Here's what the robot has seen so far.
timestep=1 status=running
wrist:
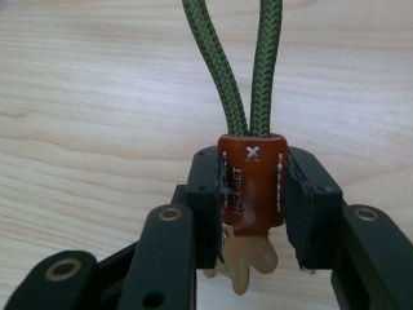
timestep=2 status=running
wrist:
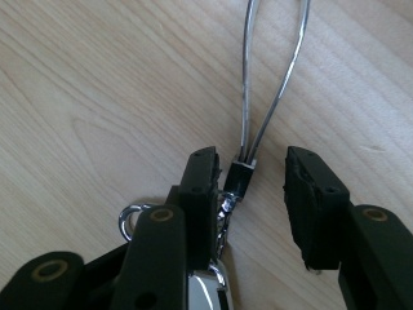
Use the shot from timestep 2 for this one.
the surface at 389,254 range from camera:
5cm
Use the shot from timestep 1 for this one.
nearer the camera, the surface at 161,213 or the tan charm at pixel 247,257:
the surface at 161,213
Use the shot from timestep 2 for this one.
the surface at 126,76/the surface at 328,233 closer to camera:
the surface at 328,233
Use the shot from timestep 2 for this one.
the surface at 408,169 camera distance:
10cm
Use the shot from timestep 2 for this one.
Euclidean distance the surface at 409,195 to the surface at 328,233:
6cm
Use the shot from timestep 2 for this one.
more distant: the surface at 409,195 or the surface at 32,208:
the surface at 32,208
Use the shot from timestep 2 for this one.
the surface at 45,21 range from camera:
13cm
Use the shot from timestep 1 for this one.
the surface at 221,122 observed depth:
17cm
